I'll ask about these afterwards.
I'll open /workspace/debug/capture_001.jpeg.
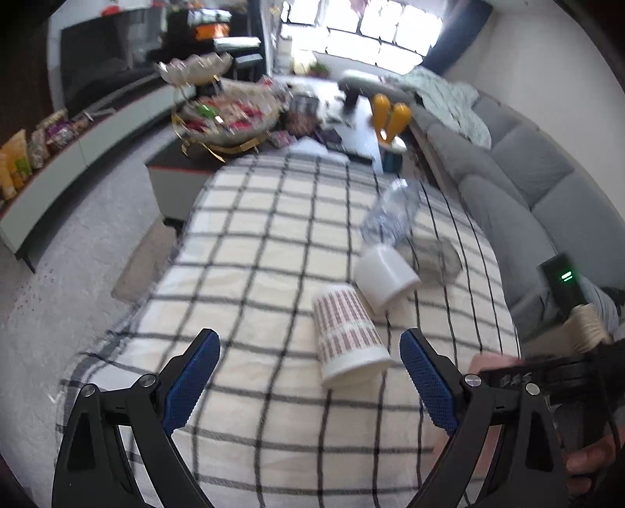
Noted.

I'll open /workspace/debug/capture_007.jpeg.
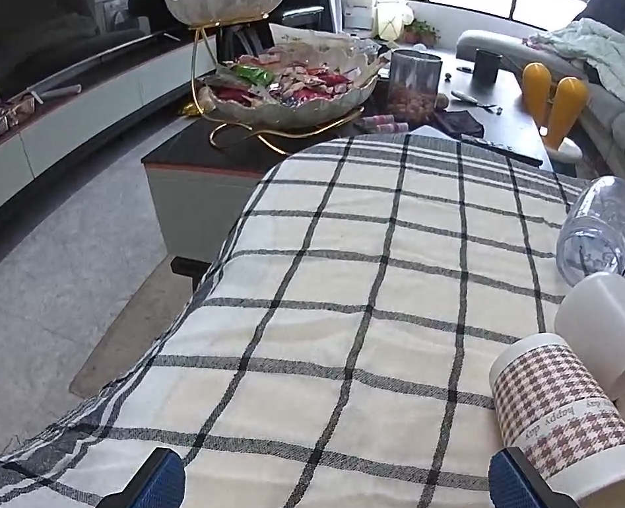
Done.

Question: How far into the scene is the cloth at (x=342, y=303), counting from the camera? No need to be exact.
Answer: Somewhere near 26 centimeters.

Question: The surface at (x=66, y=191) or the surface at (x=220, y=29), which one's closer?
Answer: Looks like the surface at (x=66, y=191).

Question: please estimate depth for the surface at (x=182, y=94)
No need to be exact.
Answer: Close to 193 centimeters.

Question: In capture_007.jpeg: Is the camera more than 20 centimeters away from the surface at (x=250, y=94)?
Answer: yes

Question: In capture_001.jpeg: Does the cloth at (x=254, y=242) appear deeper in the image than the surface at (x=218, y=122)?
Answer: no

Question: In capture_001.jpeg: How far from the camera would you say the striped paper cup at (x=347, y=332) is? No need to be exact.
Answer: Looks like 20 centimeters.

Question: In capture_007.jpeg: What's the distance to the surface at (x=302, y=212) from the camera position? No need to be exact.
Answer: The surface at (x=302, y=212) sits about 34 centimeters away.

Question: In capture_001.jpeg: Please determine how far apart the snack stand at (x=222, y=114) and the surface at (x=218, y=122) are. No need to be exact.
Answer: ~5 centimeters

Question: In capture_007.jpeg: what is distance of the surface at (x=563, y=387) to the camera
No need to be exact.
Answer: It's roughly 15 centimeters from the lens.

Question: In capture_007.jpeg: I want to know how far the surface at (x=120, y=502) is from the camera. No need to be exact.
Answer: It's 7 centimeters away.

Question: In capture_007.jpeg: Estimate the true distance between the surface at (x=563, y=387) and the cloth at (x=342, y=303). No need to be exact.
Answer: Roughly 15 centimeters in a straight line.

